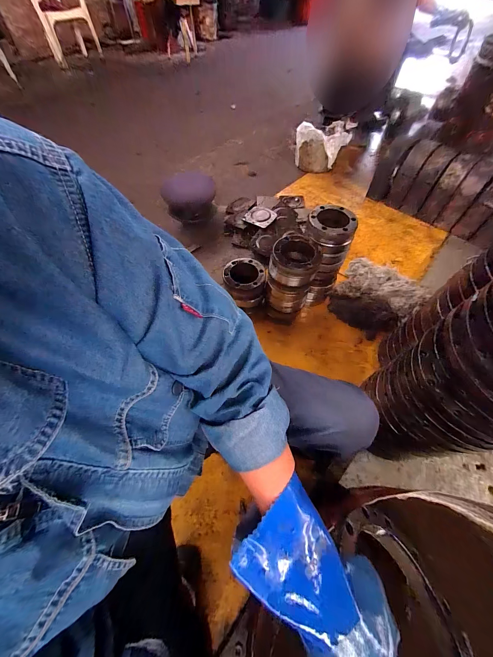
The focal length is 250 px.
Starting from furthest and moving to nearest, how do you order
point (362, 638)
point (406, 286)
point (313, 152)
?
point (313, 152), point (406, 286), point (362, 638)

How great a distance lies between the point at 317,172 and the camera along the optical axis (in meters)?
1.495

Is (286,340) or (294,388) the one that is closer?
(294,388)

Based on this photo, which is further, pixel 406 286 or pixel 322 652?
pixel 406 286

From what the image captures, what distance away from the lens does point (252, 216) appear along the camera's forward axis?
1244 millimetres

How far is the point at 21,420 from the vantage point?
0.133m

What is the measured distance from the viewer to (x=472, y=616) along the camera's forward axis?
15.64 inches

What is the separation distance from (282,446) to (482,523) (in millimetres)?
467

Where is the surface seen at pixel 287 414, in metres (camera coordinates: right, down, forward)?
(0.050, 0.104, 0.307)

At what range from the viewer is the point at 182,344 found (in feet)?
0.746

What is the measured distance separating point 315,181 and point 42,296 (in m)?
1.652

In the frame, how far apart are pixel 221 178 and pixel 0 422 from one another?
1.855 metres

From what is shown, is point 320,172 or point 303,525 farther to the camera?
point 320,172

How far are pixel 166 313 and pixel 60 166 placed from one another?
0.108 metres

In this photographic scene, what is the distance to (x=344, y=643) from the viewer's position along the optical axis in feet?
0.737

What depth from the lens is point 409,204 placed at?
4.127 feet

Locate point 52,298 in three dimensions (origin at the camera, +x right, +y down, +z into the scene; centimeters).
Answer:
(-11.2, -1.7, 14.6)

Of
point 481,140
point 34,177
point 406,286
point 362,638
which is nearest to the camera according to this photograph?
point 34,177

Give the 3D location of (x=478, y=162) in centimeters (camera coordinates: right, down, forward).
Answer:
(95.7, -68.5, 104.5)

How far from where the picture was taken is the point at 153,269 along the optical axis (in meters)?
0.190

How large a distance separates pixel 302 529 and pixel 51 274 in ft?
1.009

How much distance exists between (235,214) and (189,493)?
122.2 centimetres

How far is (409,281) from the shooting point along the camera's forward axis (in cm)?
96.9
